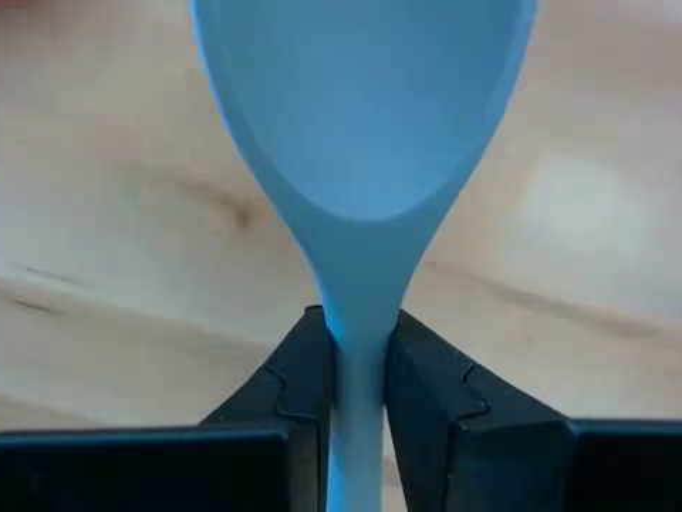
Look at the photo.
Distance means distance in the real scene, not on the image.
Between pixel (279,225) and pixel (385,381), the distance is seven centimetres.
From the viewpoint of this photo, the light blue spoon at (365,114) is eight centimetres away.
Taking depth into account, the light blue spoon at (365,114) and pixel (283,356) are four centimetres apart.
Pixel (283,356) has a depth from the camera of eight centimetres.
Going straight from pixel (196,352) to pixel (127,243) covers four centimetres.
